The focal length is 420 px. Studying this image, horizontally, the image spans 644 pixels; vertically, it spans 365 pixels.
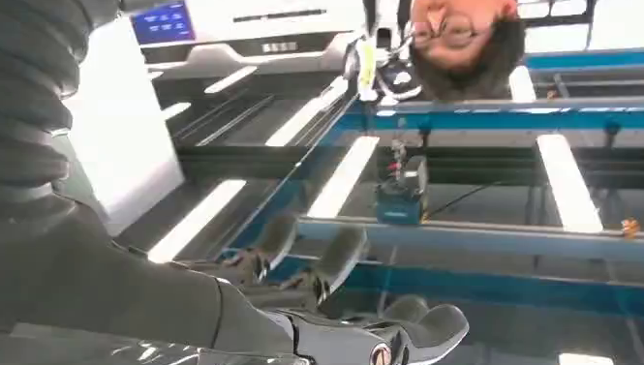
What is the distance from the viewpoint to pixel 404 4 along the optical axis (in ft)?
6.099

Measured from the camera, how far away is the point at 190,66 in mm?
8420

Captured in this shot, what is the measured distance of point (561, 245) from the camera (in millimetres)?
2351

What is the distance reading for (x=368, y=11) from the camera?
1858 millimetres
